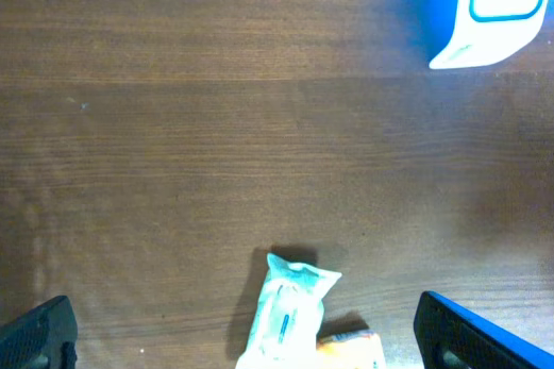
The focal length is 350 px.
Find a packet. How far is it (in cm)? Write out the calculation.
Location: (297, 283)
Opposite edges: (256, 312), (317, 330)
Span in pixels = √((317 − 256)² + (330 − 312)²) = 64 px
Physical span ≈ 6.5 cm
Depth = focal length × physical span / span in pixels = 350 × 6.5 / 64 = 35.5 cm
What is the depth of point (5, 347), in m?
0.068
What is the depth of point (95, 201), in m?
0.360
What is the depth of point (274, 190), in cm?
37.5
